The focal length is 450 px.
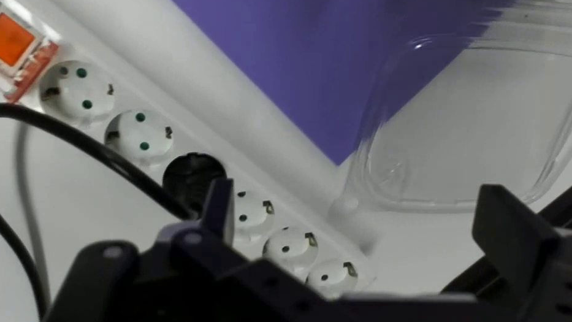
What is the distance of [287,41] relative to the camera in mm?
296

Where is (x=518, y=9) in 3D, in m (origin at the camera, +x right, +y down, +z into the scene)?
(0.165, -0.108, 0.321)

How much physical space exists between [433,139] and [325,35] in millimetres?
119

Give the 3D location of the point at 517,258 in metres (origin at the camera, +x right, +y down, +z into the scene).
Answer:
(0.068, 0.029, 0.136)

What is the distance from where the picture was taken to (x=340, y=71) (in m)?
0.31

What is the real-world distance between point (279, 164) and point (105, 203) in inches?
4.94

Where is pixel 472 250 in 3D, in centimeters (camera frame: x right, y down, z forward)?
(16.1, 7.7, 39.6)

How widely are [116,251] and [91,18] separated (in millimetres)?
211

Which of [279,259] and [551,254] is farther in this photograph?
[279,259]

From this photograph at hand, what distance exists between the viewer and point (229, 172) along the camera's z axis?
0.922 ft

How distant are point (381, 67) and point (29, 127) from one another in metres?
0.24

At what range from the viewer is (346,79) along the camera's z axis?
0.31m

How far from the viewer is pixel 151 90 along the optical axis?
0.888 feet

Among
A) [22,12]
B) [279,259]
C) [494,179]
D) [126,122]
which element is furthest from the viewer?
[494,179]

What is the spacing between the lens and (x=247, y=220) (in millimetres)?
313

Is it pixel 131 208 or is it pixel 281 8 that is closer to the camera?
pixel 281 8

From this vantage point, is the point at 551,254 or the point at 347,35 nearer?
the point at 551,254

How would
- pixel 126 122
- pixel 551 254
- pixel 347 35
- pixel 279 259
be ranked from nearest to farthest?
pixel 551 254
pixel 126 122
pixel 347 35
pixel 279 259

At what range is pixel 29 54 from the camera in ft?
0.78

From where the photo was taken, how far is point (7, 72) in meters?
0.24

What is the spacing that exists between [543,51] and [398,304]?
1.030ft

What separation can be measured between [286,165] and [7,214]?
195mm

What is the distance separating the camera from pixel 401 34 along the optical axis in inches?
12.18
